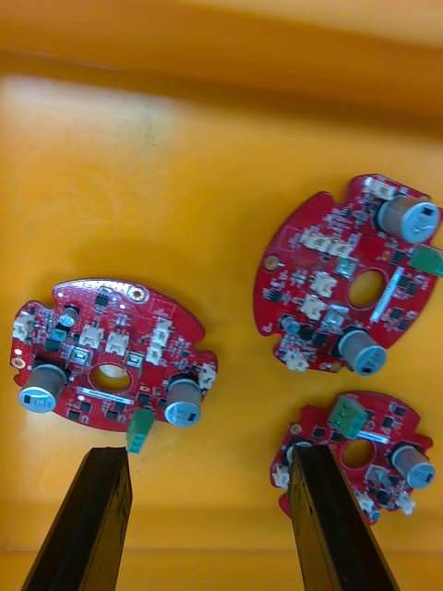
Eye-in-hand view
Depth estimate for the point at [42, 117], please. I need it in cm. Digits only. 13.5
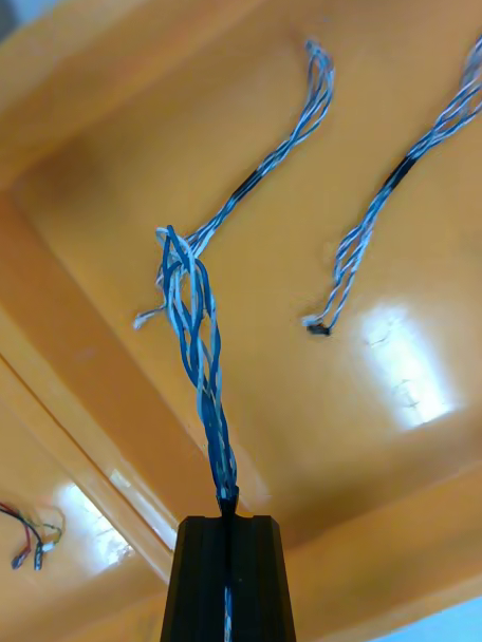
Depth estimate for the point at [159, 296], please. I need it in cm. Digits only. 23.9
